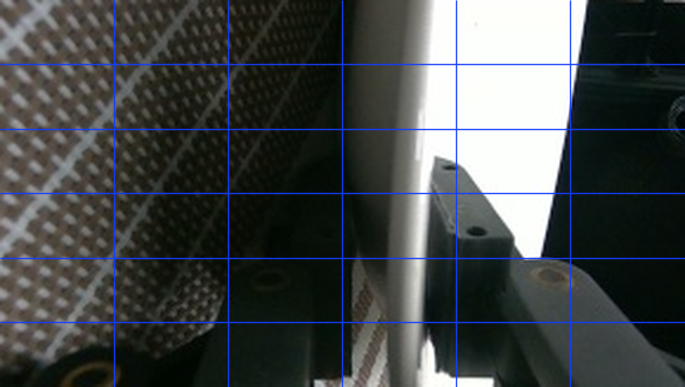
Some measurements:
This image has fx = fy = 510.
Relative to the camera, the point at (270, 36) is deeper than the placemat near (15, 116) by 3 cm.
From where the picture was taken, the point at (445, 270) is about 7 cm away.
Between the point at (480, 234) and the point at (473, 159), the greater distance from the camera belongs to the point at (473, 159).
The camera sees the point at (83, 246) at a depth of 6 cm.
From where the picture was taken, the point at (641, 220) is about 122 cm away.
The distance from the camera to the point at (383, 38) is 8 cm.
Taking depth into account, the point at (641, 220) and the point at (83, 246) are 137 cm apart.
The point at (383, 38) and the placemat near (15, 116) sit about 5 cm from each other.
